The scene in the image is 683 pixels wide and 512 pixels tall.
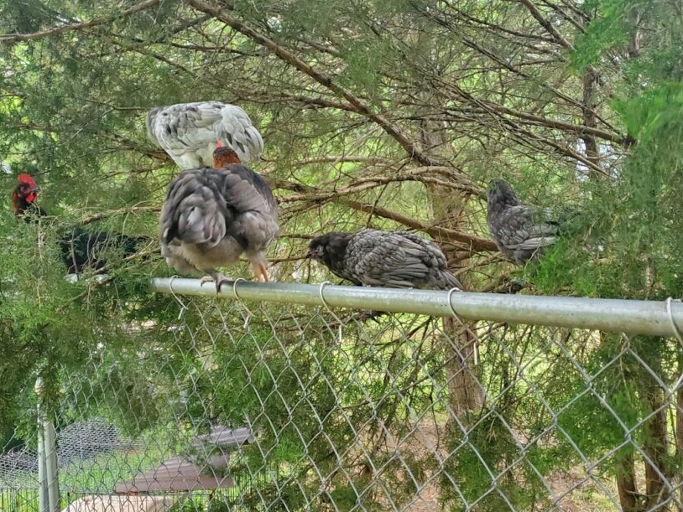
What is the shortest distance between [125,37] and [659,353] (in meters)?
2.43

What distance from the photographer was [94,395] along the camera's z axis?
2.23 metres

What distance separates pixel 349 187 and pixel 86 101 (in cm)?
134

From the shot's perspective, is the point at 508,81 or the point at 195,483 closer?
the point at 195,483

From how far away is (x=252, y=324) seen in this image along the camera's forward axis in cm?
255

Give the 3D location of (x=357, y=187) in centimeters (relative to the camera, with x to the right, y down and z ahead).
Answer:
(9, -37, 325)

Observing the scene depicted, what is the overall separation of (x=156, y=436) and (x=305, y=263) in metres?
1.70

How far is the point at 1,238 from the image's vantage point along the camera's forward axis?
7.16 feet

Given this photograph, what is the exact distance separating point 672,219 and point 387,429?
105 cm

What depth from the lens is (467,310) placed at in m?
1.08

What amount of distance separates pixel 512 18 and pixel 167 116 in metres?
1.94

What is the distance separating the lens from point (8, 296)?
2252mm

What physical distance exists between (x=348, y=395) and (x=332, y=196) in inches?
48.3

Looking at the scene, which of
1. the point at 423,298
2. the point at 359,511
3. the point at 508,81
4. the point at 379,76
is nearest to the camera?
the point at 423,298

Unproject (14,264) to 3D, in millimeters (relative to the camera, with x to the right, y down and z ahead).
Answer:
(-1116, 29, 2020)

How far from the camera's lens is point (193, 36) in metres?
3.17

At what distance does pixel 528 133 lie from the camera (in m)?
2.86

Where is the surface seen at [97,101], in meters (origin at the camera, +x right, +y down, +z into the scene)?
(-1.08, -0.68, 2.63)

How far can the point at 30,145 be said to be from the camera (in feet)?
9.32

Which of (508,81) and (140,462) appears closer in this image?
(140,462)

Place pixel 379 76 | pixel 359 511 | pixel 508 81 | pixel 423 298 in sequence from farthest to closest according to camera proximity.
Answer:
pixel 508 81 → pixel 379 76 → pixel 359 511 → pixel 423 298

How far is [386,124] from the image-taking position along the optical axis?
2.88m
